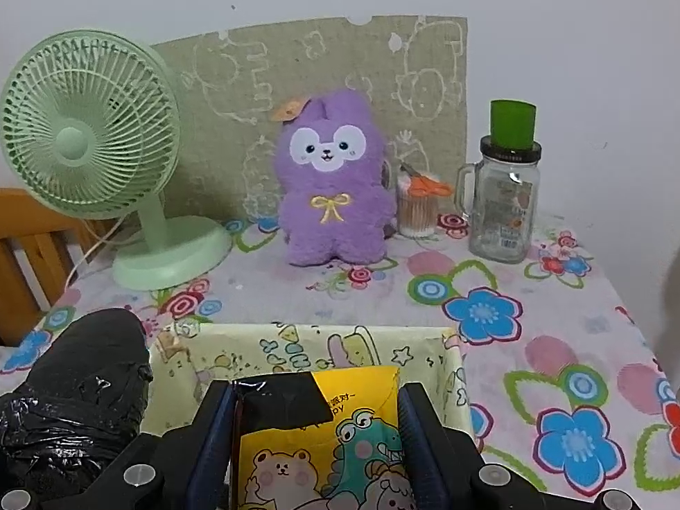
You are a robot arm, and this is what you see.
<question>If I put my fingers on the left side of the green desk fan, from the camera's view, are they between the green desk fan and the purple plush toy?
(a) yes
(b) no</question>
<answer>(b)</answer>
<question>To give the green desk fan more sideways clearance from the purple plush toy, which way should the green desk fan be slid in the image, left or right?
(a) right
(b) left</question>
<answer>(b)</answer>
